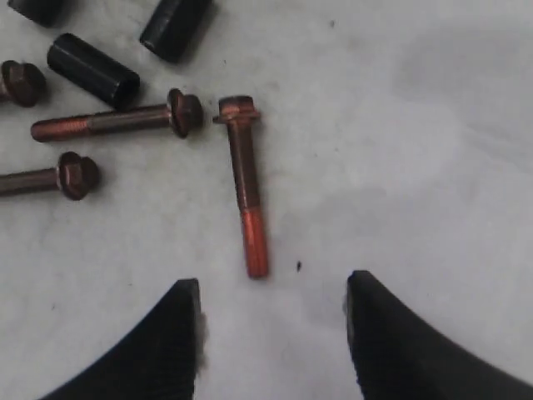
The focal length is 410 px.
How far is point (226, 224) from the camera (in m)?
0.17
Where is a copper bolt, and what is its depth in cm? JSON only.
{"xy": [239, 112], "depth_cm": 16.0}
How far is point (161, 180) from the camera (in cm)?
17.7
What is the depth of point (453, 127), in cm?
17.1
